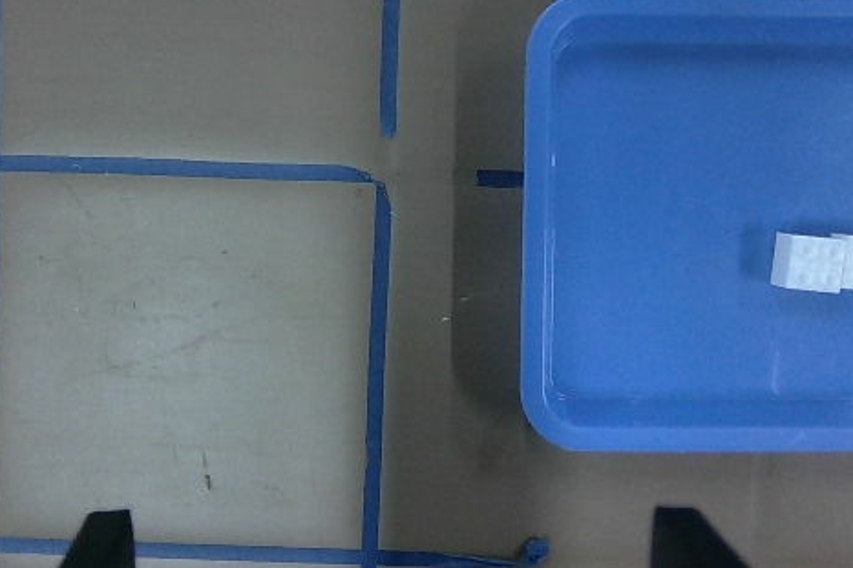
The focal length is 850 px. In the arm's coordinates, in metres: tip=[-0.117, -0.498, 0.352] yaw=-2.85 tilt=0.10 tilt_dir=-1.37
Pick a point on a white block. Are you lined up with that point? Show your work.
White block: pixel (808, 263)
Spot straight below the gripper: (352, 296)
Error right in the picture ≈ 0.269 m
Error up in the picture ≈ 0.015 m
Picture right, in the arm's axes = (cos(yaw), sin(yaw)) = (cos(-2.85), sin(-2.85)) = (-0.958, -0.287)
Picture up, in the arm's axes = (-sin(yaw), cos(yaw)) = (0.287, -0.958)
Move = error right × picture right + error up × picture up = 0.269 × (-0.958, -0.287) + 0.015 × (0.287, -0.958) = (-0.253, -0.092) m
New position = tip + move = (-0.117, -0.498) + (-0.253, -0.092) = (-0.370, -0.590) m
Distance to move = √((-0.253)² + (-0.092)²) = 0.269 m
Lined up (within 0.02 m)? 0.269 ≥ 0.02, so no
